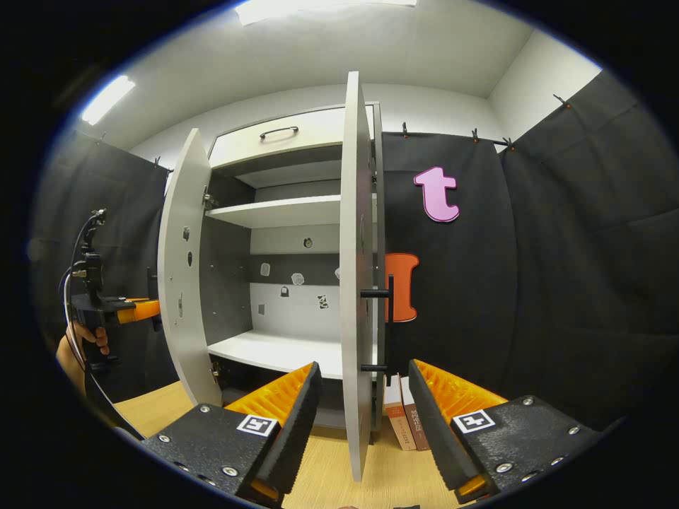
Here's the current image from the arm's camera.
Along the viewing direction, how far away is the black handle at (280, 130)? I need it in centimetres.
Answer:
41.2 centimetres
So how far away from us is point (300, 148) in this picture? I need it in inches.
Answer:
15.6 inches
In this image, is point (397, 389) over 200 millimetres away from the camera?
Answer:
Yep
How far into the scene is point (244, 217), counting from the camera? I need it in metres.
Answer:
0.491 metres
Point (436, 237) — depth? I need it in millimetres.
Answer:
608 millimetres
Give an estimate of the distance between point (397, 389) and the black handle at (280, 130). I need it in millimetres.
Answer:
608 millimetres
